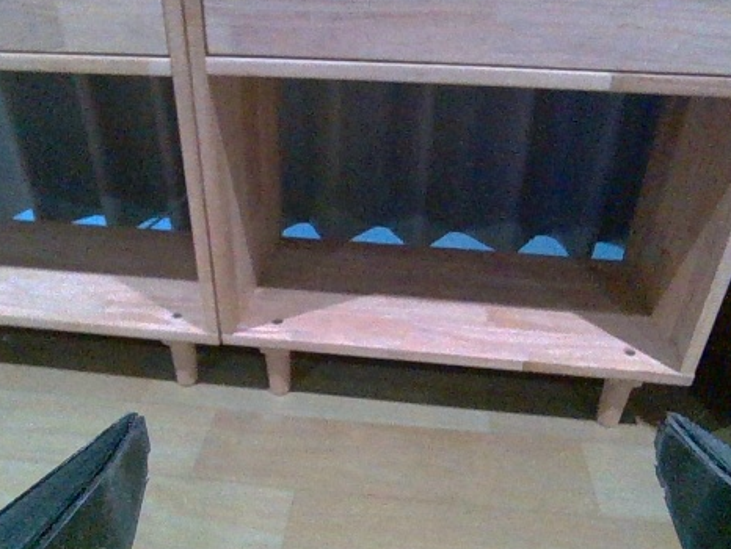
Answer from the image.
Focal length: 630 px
Which is further off, the point at 576,444 or the point at 595,66?
the point at 576,444
what is distance of the point at 69,289 to the camera
Report lengths in cm. No need to be exact.
around 88 centimeters
distance camera the point at 667,345
Report lengths in cm. No need to be exact.
around 81 centimeters
distance camera the point at 625,2
Report lengths in cm. No need to be exact.
around 55 centimeters
Along the viewing direction, how far away is the point at 284,39? Report lengths in cm. No need to be exact.
around 60 centimeters
I need to know if the point at 460,505 is closer than 40 centimeters to the camera. (yes/no)
no
What is the direct line distance between the point at 625,2 and the point at 595,66? Report lengths in cm. No need to be exact.
around 6 centimeters
